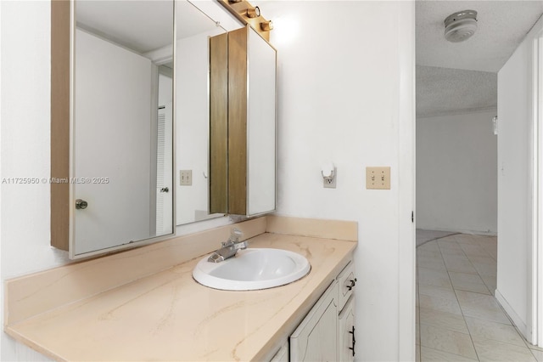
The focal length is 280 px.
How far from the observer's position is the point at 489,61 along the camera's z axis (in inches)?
99.3

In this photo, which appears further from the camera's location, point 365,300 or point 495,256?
point 495,256

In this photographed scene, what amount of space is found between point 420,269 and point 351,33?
118 inches

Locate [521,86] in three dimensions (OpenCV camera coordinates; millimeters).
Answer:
(1882, -713, 2119)

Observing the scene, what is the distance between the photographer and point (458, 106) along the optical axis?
5281 mm

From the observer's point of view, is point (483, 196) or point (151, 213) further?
point (483, 196)

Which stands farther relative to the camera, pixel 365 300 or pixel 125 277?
pixel 365 300

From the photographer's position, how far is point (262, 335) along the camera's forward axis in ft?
2.10

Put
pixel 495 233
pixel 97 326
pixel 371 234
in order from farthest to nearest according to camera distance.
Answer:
pixel 495 233
pixel 371 234
pixel 97 326

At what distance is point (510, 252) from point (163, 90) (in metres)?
2.86

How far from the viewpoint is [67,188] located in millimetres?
748

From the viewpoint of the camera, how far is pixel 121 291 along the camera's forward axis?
88 centimetres

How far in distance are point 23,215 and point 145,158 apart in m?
0.37

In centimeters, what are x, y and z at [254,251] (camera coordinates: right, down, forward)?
(-8, 33, 135)

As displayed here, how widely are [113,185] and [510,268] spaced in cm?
296

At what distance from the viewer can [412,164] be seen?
4.75ft

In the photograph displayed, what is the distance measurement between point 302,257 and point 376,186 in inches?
24.5

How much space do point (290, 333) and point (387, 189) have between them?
3.23ft

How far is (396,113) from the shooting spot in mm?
1473

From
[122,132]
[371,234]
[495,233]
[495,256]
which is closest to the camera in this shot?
[122,132]

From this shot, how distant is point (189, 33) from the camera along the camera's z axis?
4.16 feet

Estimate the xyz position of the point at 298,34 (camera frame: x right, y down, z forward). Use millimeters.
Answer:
(163, -893, 1716)

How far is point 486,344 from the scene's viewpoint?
1.94 metres
